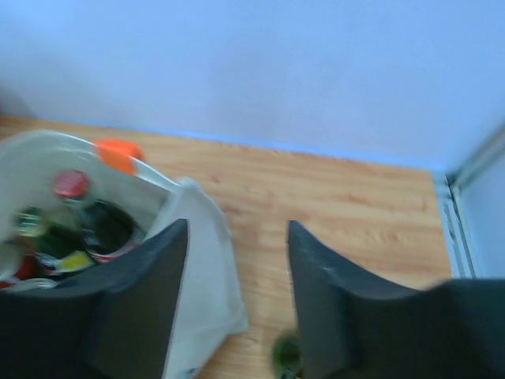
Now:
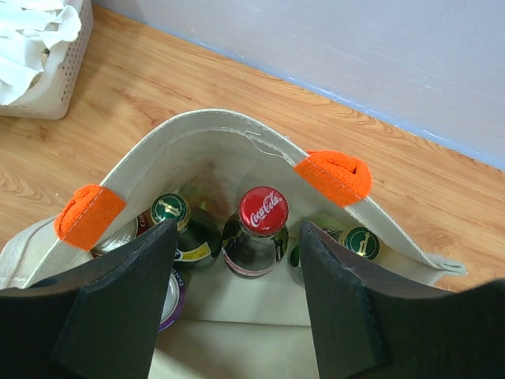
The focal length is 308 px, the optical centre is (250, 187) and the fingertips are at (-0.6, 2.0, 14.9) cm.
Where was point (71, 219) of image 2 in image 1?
out of view
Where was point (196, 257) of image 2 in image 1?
[78, 266]
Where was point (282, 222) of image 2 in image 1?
[85, 188]
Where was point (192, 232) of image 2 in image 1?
[60, 240]
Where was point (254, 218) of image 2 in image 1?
[59, 187]
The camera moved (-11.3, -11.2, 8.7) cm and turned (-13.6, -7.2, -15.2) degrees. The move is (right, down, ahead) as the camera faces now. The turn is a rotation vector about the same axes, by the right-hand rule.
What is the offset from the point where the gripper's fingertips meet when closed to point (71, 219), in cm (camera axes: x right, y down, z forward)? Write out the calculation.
Match in image 1: out of view, so can't triangulate
Estimated depth: about 16.8 cm
Right of the camera = (x - centre x) * depth / focal length = (71 - 250) * 16.8 / 308 = -9.8 cm
Down from the camera = (y - centre y) * depth / focal length = (219 - 187) * 16.8 / 308 = 1.7 cm
From the fingertips = (right, down, depth) - fingertips = (-9.8, 1.7, 16.8) - (-0.6, 2.0, 14.9) = (-9.2, -0.3, 1.9) cm
Would the fingertips close on that exact spot? no
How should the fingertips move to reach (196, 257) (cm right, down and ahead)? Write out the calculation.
Match in image 1: (78, 266)
Lens distortion: small
With the camera's turn undone = (78, 266) rotated by (13.6, 7.2, 15.2) degrees = (123, 151)
Shift in y = 151 - 257 = -106 px
Pixels from centre = 151 - 187 = -36 px
Depth = (focal length * move down - pixels from centre * move ahead) / shift = (308 * (-11.2) - (-36) * 8.7) / (-106) = (-3449.6 - (-313.2)) / (-106) = -3136.4 / (-106) = 29.6 cm
Right of the camera = (x - centre x) * depth / focal length = (196 - 250) * 29.6 / 308 = -5.2 cm
Down from the camera = (y - centre y) * depth / focal length = (257 - 187) * 29.6 / 308 = 6.7 cm
From the fingertips = (right, down, depth) - fingertips = (-5.2, 6.7, 29.6) - (-0.6, 2.0, 14.9) = (-4.6, 4.7, 14.7) cm
Would the fingertips close on that exact spot? no
